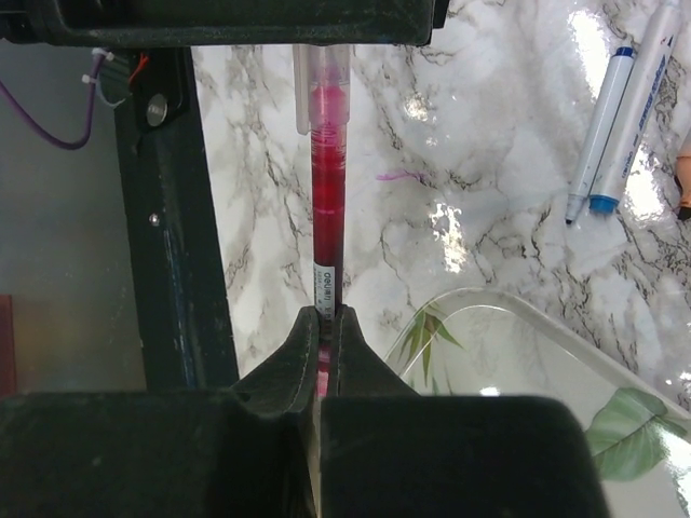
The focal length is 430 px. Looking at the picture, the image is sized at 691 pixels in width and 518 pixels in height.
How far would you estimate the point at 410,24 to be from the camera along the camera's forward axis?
0.289 ft

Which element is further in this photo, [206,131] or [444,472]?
[206,131]

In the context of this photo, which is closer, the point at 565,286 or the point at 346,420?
the point at 346,420

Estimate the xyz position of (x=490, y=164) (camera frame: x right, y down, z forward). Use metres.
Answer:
(0.079, -0.054, 0.236)

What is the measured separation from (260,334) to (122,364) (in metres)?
0.190

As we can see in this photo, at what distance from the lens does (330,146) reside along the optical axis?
0.395ft

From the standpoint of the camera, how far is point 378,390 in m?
0.079

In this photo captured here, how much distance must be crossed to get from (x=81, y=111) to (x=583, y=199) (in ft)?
1.688

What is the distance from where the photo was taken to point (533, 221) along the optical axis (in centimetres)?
22.3

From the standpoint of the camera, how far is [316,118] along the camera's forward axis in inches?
4.65

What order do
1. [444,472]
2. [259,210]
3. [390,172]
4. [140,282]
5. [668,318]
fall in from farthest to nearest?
[140,282] > [259,210] > [390,172] > [668,318] > [444,472]

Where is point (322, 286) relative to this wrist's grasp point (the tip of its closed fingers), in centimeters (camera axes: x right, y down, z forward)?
(-0.2, -1.1, -1.0)

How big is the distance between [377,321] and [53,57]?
21.06 inches

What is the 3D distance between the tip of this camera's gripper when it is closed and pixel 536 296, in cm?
12.8

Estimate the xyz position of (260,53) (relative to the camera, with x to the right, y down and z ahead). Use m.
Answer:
(-0.069, -0.164, 0.332)

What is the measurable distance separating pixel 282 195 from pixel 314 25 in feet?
0.751

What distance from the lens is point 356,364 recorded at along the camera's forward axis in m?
0.093

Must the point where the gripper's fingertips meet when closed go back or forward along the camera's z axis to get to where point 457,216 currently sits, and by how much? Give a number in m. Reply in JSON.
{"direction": "forward", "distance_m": 0.096}

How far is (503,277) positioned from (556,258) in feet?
0.093

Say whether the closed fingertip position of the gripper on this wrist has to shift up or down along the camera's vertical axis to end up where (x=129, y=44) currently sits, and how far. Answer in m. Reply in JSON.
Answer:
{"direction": "up", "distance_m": 0.068}

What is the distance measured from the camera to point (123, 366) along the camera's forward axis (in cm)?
41.9

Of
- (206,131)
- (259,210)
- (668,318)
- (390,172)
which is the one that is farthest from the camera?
(206,131)

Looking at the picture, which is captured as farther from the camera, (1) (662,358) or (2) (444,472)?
(1) (662,358)

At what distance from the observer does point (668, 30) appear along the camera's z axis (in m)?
0.188

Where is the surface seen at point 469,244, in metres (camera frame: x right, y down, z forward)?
(0.069, -0.010, 0.241)

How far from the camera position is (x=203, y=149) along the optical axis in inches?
14.33

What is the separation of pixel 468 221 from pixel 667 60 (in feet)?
0.378
